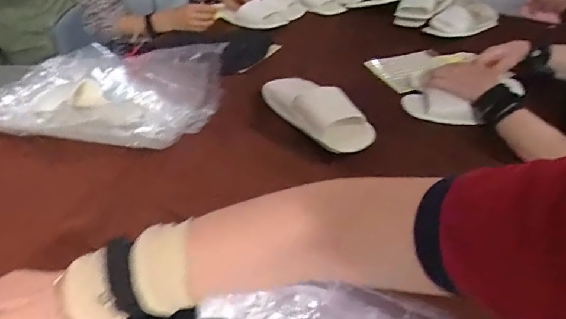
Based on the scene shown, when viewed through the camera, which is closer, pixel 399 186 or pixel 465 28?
pixel 399 186

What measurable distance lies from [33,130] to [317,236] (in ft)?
2.239

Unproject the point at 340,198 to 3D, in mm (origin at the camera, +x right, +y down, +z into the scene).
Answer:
(45, 30, 353)

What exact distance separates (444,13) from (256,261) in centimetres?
110.8

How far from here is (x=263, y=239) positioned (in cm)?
36.6

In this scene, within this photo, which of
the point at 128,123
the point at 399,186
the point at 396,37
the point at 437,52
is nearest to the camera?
the point at 399,186

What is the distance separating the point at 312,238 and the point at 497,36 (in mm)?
1266

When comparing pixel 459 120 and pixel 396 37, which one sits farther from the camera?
pixel 396 37

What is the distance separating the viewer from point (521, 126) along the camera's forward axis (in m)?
0.818

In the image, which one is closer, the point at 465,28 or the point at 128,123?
the point at 128,123

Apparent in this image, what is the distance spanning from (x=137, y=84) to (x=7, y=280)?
0.610 meters

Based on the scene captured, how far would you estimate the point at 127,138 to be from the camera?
0.805 metres

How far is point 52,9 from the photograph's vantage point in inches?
72.83

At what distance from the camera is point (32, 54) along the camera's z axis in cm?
200.3

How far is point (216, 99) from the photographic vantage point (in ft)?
2.947

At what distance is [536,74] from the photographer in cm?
100.1

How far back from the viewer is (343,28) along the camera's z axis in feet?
4.362

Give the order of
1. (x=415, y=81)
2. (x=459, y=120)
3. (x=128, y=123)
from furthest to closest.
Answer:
1. (x=415, y=81)
2. (x=459, y=120)
3. (x=128, y=123)

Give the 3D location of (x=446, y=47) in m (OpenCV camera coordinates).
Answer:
(0.444, -0.305, 1.231)

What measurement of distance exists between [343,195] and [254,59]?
3.007ft

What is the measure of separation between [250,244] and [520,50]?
0.925 metres

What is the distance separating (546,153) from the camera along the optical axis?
82.4 centimetres

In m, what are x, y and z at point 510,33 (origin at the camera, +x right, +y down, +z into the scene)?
(0.701, -0.387, 1.393)
